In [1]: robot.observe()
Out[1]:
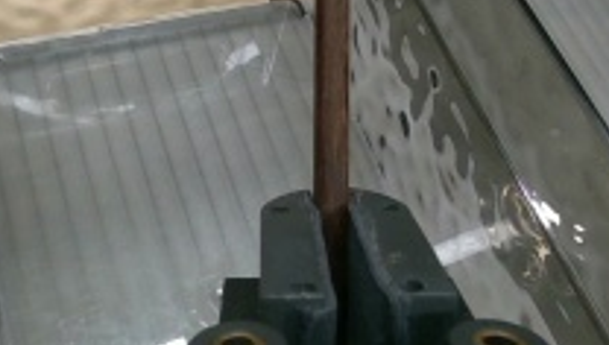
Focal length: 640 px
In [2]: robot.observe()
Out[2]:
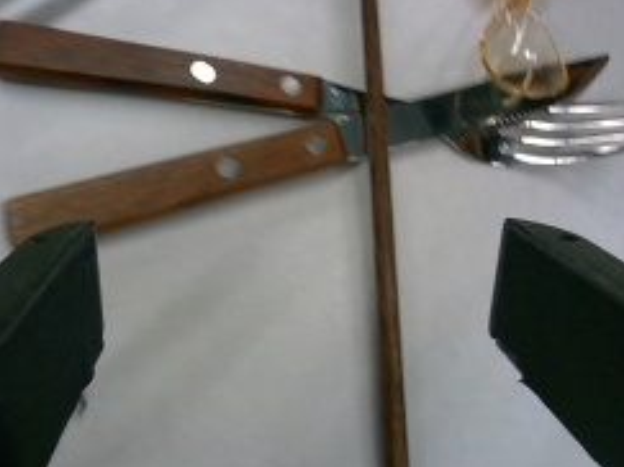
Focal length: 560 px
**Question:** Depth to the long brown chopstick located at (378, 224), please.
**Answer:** It's about 172 millimeters away.

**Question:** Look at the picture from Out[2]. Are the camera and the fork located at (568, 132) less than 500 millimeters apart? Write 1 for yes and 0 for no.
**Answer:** 1

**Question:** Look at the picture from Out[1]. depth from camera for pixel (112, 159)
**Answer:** Looks like 240 millimeters.

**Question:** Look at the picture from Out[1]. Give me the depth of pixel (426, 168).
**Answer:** About 225 millimeters.

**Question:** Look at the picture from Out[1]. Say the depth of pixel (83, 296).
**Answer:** Around 213 millimeters.

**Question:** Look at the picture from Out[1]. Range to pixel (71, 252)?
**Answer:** Pixel (71, 252) sits about 219 millimeters away.

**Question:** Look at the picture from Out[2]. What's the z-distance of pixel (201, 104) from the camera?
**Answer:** Looks like 170 millimeters.

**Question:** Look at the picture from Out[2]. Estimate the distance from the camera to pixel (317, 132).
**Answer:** It's about 167 millimeters away.

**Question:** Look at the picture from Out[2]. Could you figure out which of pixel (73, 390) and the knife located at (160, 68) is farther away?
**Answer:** The knife located at (160, 68) is the more distant one.

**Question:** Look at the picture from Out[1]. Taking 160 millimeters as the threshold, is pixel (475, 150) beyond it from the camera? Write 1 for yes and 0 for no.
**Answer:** 1

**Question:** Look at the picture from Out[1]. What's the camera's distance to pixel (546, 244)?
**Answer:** I'd say 174 millimeters.

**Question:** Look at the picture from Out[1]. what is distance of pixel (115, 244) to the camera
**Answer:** About 224 millimeters from the camera.

